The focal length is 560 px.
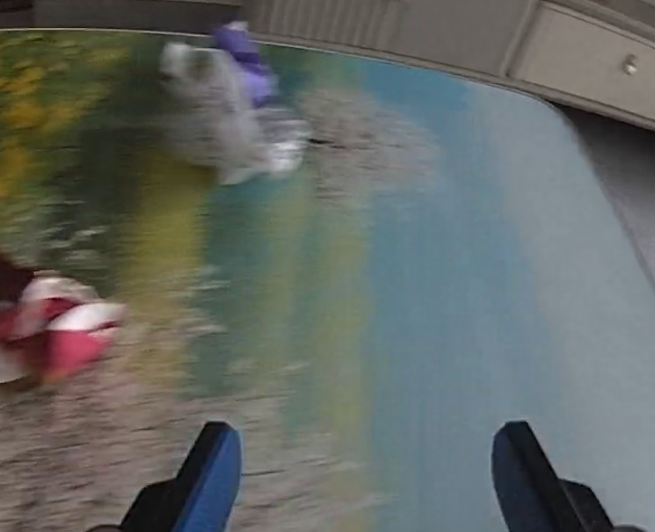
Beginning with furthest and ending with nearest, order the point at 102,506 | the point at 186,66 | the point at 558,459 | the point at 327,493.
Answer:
1. the point at 186,66
2. the point at 558,459
3. the point at 327,493
4. the point at 102,506

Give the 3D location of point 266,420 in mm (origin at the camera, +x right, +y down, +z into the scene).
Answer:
(-23, 58, 204)

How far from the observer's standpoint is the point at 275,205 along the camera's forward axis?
0.286 meters

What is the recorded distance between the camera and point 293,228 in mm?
276

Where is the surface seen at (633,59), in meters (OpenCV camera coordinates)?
(0.777, -0.544, 1.202)

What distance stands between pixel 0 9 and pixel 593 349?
1.796 m

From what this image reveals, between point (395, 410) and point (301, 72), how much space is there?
0.264 metres

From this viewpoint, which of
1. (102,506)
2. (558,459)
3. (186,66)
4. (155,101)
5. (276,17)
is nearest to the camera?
(102,506)

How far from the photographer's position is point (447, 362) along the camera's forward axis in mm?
238

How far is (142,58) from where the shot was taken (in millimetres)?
366

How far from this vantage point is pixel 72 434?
0.183 meters

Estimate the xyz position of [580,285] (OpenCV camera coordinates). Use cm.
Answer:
(14.2, 1.0, 29.0)

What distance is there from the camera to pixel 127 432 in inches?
7.44

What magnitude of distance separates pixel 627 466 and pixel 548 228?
0.513ft

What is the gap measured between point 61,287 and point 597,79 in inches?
55.67

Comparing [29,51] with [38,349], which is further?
[29,51]

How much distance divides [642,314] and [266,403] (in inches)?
8.75

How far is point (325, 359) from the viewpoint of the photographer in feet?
0.748

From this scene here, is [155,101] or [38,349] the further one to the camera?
[155,101]

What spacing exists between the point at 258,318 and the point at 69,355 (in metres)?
0.083

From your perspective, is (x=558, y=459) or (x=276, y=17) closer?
(x=558, y=459)

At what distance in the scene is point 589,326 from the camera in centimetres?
27.0

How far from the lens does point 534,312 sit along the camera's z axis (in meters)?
0.270
